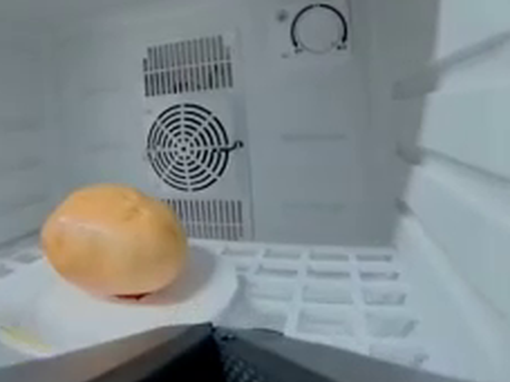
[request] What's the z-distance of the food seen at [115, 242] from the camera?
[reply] It's about 17 cm away.
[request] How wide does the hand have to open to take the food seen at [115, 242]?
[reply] roughly 8 cm
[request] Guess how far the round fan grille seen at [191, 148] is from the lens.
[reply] Somewhere near 30 cm.
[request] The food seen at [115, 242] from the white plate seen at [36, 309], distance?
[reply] About 8 cm.
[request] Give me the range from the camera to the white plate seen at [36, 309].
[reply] It's about 18 cm away.
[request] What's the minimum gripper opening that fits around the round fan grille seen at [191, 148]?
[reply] 8 cm, roughly.
